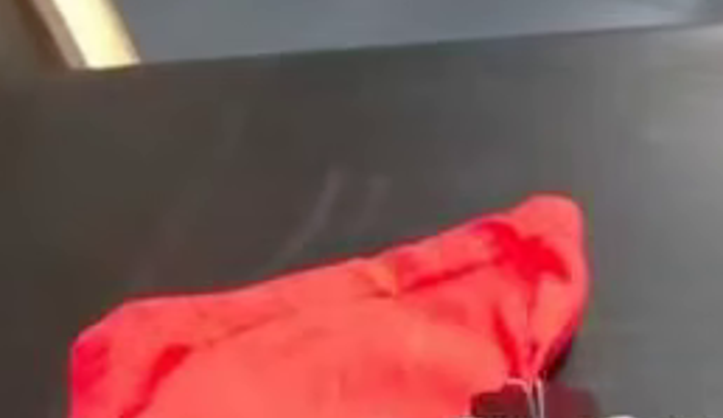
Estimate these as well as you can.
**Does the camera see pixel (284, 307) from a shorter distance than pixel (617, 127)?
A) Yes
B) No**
A

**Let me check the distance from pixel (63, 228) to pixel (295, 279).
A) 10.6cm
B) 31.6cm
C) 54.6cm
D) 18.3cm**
A

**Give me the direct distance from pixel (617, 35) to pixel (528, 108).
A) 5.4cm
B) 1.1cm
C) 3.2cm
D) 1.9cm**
A

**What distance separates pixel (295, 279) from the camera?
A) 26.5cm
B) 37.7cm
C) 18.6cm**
A

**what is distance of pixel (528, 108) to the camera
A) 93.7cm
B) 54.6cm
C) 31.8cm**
C

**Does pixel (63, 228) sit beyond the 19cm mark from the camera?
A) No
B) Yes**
B

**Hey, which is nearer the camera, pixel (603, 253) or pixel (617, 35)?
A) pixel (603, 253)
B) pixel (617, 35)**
A

